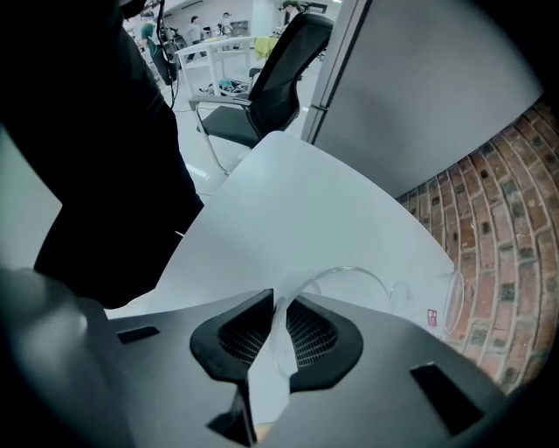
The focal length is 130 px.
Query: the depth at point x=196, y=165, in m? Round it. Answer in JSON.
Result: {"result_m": 0.98}
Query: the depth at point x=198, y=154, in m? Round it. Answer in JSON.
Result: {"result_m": 1.01}
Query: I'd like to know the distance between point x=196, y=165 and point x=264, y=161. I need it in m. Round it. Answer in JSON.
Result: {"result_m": 1.13}
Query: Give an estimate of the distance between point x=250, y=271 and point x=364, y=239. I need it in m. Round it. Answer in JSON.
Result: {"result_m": 0.17}
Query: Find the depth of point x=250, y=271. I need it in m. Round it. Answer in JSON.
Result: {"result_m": 0.16}
